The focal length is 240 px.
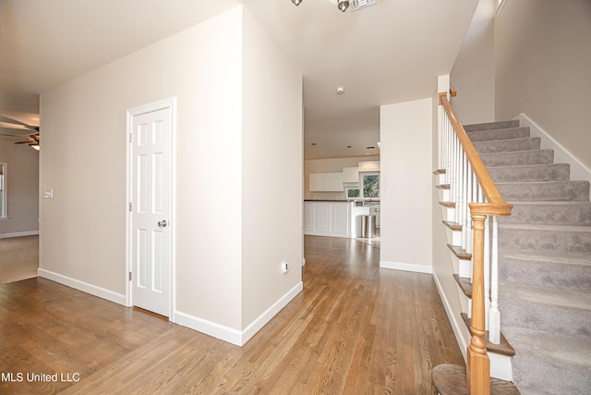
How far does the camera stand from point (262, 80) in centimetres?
222

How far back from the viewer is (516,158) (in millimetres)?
2688

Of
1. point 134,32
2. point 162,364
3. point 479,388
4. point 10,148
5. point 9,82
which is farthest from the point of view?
point 10,148

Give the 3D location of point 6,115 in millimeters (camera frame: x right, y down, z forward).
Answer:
(-5225, -1488, 4316)

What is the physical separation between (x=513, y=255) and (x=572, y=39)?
7.63ft

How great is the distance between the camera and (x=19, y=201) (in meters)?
6.63

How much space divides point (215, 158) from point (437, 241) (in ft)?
9.76

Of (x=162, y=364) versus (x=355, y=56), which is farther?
(x=355, y=56)

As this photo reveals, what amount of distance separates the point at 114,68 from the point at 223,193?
2.18 m

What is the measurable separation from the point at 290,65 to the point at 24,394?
11.0ft

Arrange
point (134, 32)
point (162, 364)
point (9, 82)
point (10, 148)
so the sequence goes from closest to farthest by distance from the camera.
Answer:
point (162, 364) → point (134, 32) → point (9, 82) → point (10, 148)

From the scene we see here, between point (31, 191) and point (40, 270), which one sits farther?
point (31, 191)

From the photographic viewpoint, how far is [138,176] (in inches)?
98.7

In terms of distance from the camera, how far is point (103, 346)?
1890 millimetres

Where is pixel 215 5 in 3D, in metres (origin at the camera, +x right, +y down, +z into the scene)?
(-0.64, -1.54, 1.92)

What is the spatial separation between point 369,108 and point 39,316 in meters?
5.00

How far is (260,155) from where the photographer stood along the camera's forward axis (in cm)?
221

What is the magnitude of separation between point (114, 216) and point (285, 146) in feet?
6.88

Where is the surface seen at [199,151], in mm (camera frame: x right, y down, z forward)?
(-850, -410, 2119)

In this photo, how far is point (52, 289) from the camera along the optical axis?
120 inches

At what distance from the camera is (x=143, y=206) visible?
2.47 metres

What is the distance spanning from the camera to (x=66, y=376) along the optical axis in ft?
5.16
